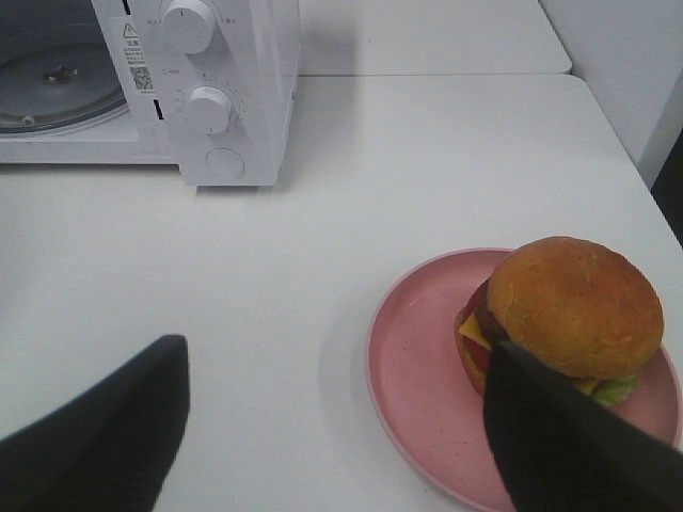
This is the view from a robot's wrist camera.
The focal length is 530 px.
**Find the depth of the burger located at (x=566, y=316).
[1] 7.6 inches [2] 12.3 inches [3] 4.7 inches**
2

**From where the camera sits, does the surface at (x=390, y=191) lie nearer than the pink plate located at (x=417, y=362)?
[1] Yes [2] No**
2

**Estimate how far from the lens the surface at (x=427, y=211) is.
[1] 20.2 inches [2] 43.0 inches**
1

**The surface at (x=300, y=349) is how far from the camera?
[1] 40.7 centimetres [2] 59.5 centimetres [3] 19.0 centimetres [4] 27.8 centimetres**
1

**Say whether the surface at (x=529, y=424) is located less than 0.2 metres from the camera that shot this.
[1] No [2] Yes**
2

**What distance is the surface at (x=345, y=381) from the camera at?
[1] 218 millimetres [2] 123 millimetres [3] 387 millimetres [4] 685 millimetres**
3

